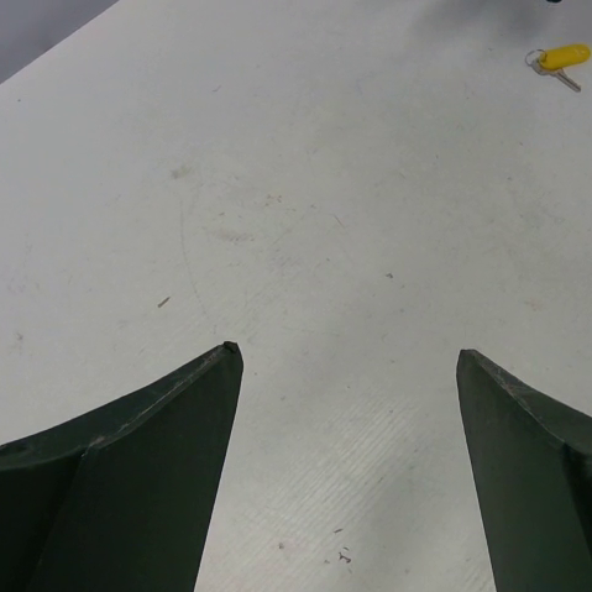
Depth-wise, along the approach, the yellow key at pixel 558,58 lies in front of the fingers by 14.7 inches.
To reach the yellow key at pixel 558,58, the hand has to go right.
